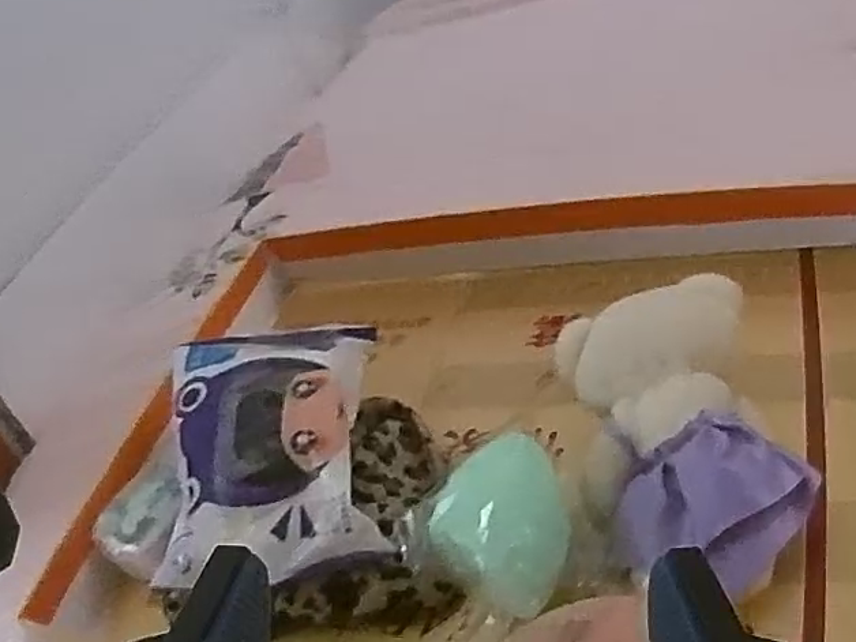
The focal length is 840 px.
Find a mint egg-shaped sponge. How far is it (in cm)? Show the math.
Location: (502, 525)
Opposite edges: (451, 471), (563, 569)
Size in the image = sqrt((563 - 451)^2 + (569 - 471)^2) = 149 px
Actual size: about 4.3 cm
Depth = focal length * actual size / size in the image = 840 * 4.3 / 149 = 24.2 cm
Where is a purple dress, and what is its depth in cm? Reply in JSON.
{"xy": [712, 496], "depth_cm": 21.8}
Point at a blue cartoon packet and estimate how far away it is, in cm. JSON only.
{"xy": [263, 450], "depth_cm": 25.6}
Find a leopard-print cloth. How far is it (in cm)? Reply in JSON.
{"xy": [393, 450], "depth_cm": 29.1}
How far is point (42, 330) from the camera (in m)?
0.430
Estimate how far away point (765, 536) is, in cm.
21.3
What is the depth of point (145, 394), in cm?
40.5
